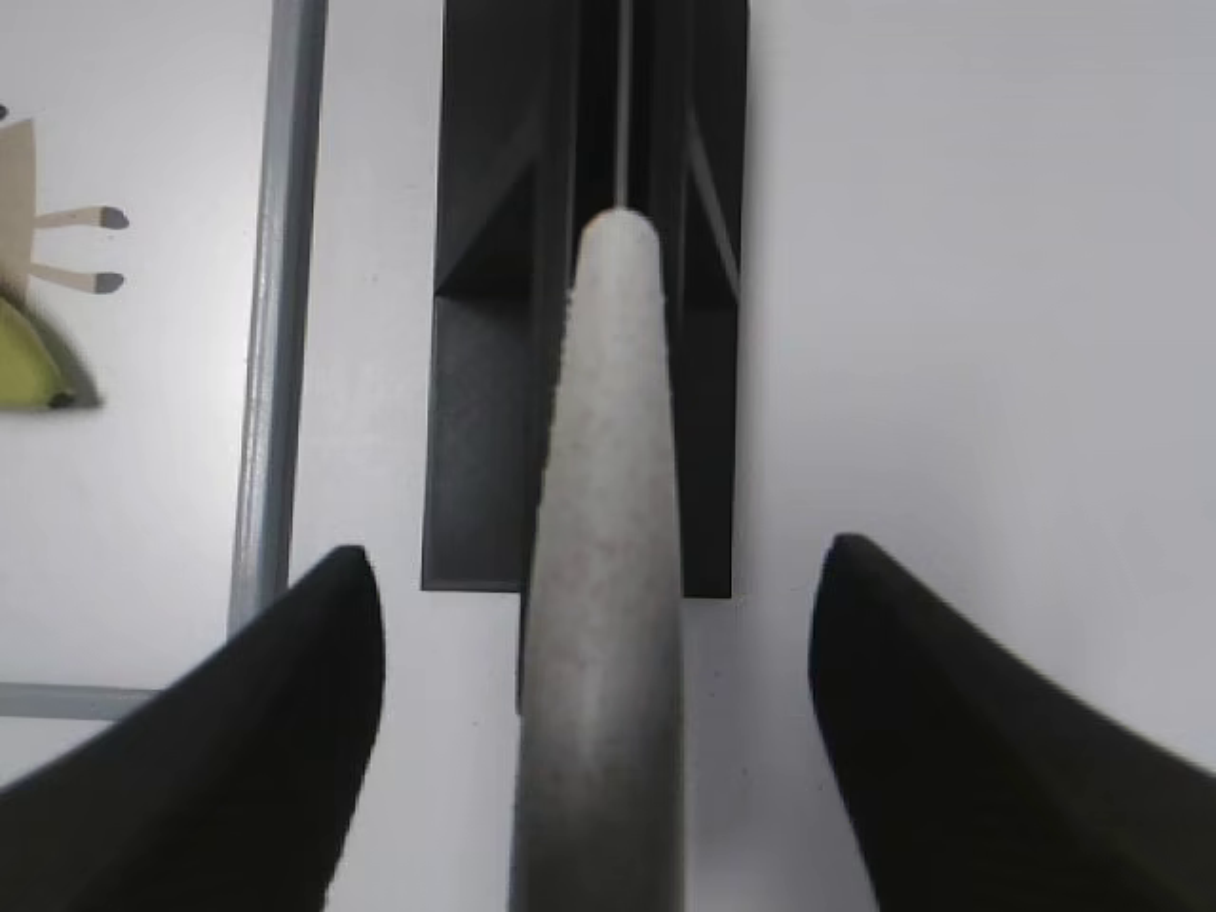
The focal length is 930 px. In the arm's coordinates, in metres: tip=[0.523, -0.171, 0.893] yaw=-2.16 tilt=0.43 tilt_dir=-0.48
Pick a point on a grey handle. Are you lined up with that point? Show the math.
Grey handle: at (608, 569)
Where the gripper would land: (602, 617)
Error right in the image ~ 0.001 m
Error up in the image ~ 0.011 m
Image right, in the arm's axes = (cos(yaw), sin(yaw)) = (cos(-2.16), sin(-2.16)) = (-0.556, -0.831)
Image up, in the arm's axes = (-sin(yaw), cos(yaw)) = (0.831, -0.556)
Move = error right * image right + error up * image up = 0.001 * (-0.556, -0.831) + 0.011 * (0.831, -0.556) = (0.009, -0.007) m
Target = tip + move = (0.523, -0.171) + (0.009, -0.007) = (0.532, -0.178) m
Length of the move = sqrt(0.009**2 + (-0.007)**2) = 0.011 m
Lined up (within 0.02 m)? 0.011 < 0.02, so yes
